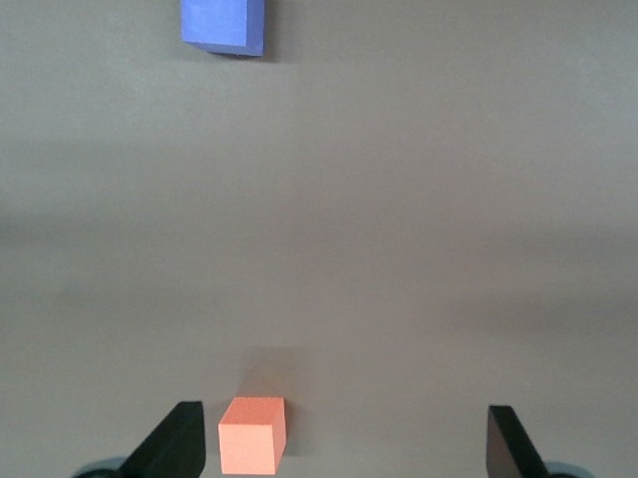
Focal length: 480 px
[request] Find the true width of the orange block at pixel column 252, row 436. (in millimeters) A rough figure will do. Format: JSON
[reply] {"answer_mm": 77}
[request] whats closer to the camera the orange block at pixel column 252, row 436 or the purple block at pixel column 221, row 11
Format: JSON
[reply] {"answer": "purple block"}
